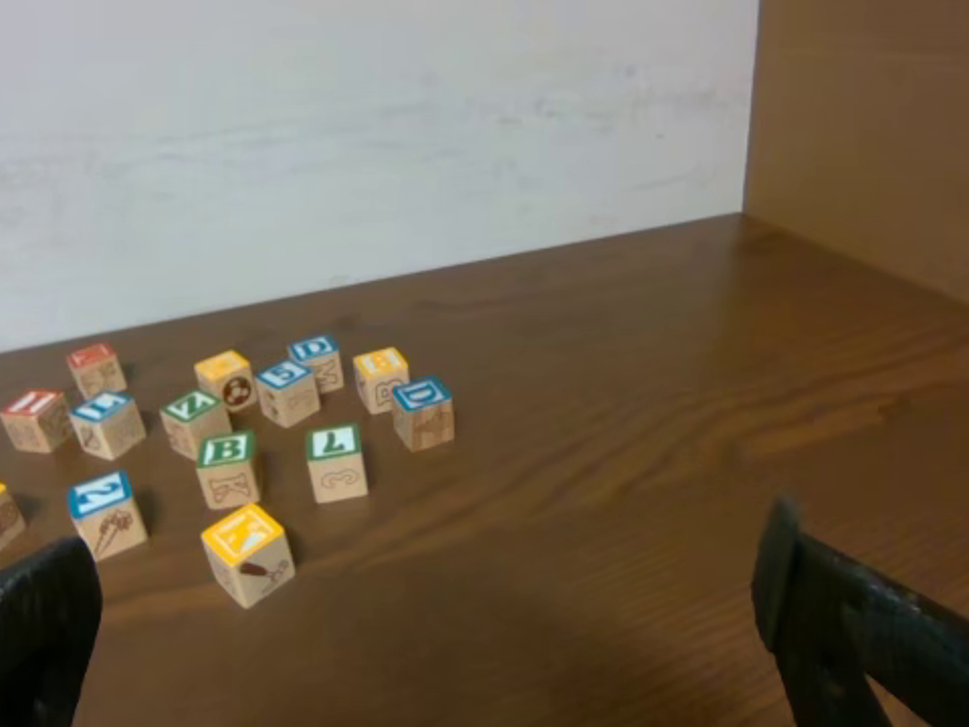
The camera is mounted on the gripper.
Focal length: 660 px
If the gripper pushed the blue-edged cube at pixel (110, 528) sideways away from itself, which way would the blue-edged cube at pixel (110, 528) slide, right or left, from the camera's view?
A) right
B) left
B
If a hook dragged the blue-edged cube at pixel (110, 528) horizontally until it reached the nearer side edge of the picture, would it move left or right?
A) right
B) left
B
